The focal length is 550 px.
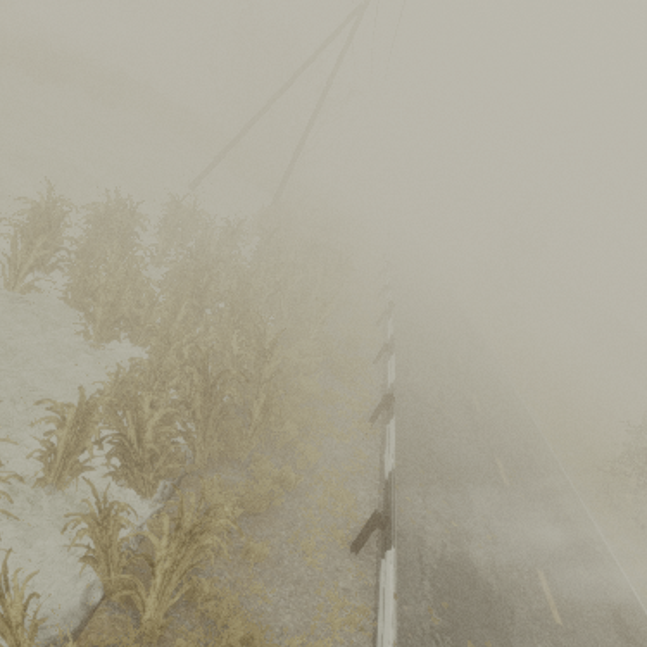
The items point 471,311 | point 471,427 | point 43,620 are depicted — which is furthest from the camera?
point 471,311

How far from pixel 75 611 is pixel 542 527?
1072cm

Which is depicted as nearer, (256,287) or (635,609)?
(635,609)

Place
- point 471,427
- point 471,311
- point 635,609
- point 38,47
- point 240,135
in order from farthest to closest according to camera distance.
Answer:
point 471,311
point 38,47
point 240,135
point 471,427
point 635,609

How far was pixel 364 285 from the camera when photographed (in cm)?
2922

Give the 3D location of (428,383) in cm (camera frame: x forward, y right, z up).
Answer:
(1895, 376, -216)

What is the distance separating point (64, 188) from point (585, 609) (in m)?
19.7

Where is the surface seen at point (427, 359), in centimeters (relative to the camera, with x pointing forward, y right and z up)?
(2173, 422, -151)

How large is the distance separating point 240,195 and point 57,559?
30.0 m

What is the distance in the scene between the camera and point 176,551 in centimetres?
575

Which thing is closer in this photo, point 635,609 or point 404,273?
point 635,609

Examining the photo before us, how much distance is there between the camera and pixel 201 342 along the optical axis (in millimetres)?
12627

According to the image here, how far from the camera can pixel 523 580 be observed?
396 inches

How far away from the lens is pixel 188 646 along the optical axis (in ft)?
19.5

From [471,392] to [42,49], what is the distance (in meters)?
28.3

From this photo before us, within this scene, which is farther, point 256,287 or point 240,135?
point 240,135

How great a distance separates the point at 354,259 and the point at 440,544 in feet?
86.4

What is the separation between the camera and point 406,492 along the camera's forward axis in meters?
11.3
